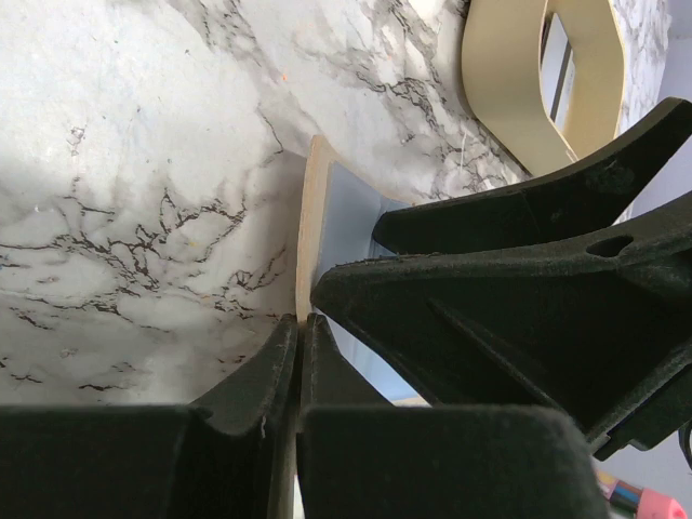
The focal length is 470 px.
- What's the depth to the point at (653, 310)?
- About 109 mm.
- Please compute the straight-line distance between the point at (637, 416) and the point at (510, 269).
- About 53 mm.
- Find the distance between the point at (167, 261) and the camera.
- About 137 mm.
- Which of these is closer to the viewer: the point at (78, 162) or the point at (228, 351)?
- The point at (78, 162).
- How far away from the viewer does the point at (642, 393) sit?
- About 105 mm.
- How far away from the viewer does the point at (637, 416) sit?
- About 125 mm.
- Any idea how far the point at (78, 162) is from the point at (167, 261)?
- About 36 mm.
- I need the actual distance from the point at (228, 351) to the point at (653, 310), not the on-screen one.
- About 124 mm.
